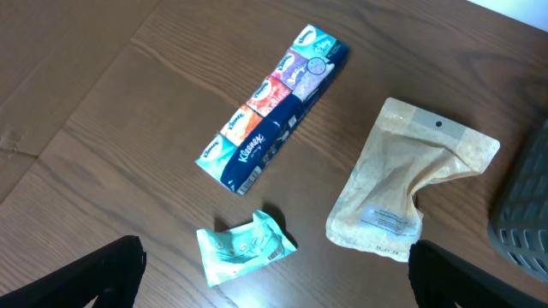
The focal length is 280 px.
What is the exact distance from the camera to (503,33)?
43.8 centimetres

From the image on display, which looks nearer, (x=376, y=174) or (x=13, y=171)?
(x=376, y=174)

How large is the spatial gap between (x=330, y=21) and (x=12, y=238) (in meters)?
0.636

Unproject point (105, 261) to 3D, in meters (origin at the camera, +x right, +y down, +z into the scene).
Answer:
(-0.047, 0.029, 0.076)

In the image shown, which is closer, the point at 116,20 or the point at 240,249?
the point at 240,249

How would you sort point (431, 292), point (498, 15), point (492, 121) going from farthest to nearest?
point (498, 15)
point (492, 121)
point (431, 292)

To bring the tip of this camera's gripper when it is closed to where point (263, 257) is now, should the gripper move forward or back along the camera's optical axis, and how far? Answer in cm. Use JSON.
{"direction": "forward", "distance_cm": 26.9}

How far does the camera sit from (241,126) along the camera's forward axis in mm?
384

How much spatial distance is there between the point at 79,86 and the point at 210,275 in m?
0.389

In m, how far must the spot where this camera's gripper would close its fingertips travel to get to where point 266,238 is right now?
0.284

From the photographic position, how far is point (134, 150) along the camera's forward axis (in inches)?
18.04

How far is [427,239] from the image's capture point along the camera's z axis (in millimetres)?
381

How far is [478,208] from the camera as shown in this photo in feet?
1.259

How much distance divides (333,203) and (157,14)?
0.467 metres

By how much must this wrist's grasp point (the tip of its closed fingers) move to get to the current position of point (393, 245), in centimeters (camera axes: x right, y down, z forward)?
(14.7, 7.9, 24.8)

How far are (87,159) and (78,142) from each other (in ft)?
0.125

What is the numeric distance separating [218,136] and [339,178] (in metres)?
0.186

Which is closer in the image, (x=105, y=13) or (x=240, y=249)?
(x=240, y=249)

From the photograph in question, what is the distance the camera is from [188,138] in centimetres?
45.3

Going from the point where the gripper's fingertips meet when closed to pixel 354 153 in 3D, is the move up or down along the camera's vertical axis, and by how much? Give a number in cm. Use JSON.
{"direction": "up", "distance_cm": 3.5}

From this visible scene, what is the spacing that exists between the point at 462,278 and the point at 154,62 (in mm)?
536

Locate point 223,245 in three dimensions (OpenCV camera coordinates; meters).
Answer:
(-0.071, 0.123, 0.375)

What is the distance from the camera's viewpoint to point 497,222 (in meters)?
0.350

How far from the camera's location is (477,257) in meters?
0.370

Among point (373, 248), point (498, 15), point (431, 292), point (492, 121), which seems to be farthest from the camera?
point (498, 15)

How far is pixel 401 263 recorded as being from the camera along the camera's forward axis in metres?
0.378

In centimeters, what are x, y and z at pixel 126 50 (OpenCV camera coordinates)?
(-27.4, -19.0, 50.5)
